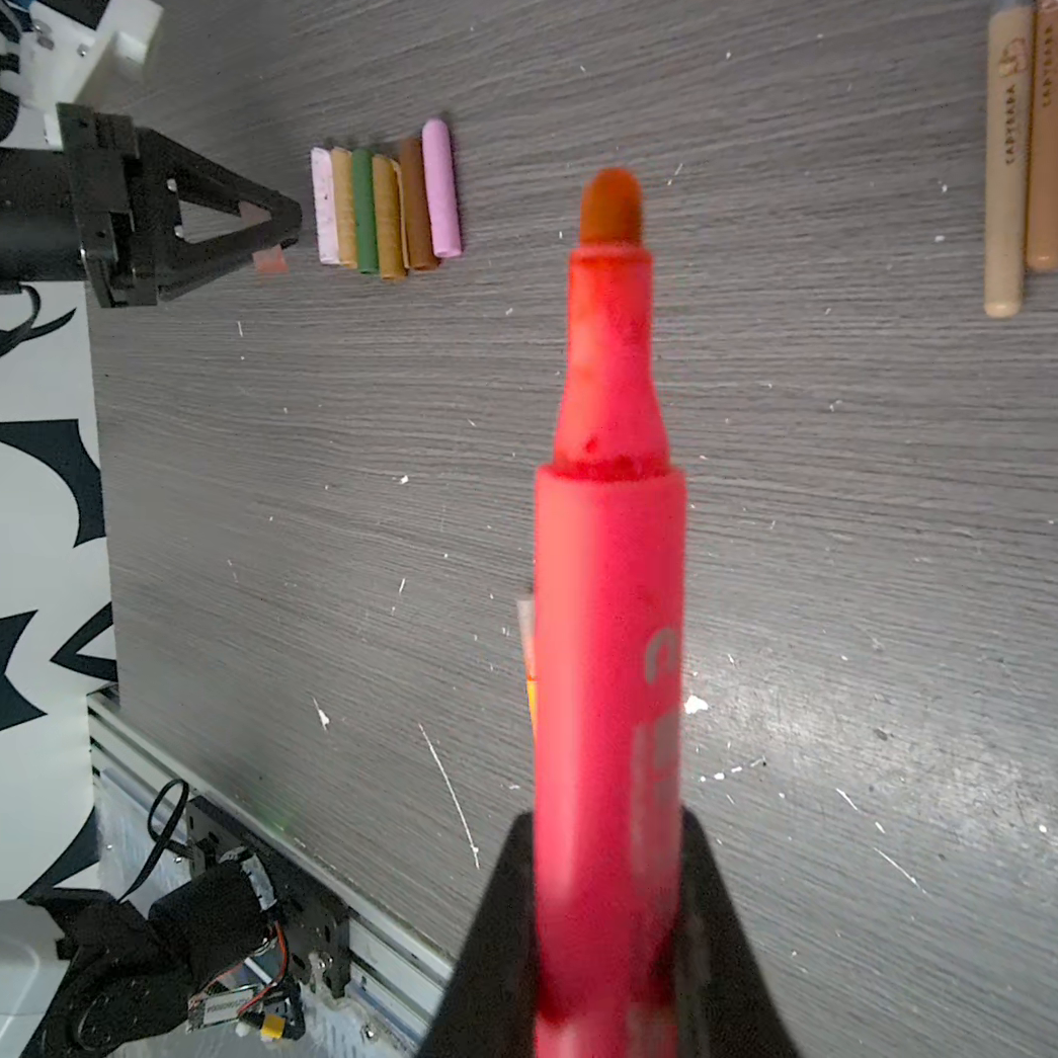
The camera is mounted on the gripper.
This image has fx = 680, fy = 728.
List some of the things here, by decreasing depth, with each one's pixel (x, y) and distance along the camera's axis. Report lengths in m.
brown marker: [387, 215], 0.345 m
brown marker: [419, 255], 0.335 m
pink marker: [438, 164], 0.323 m

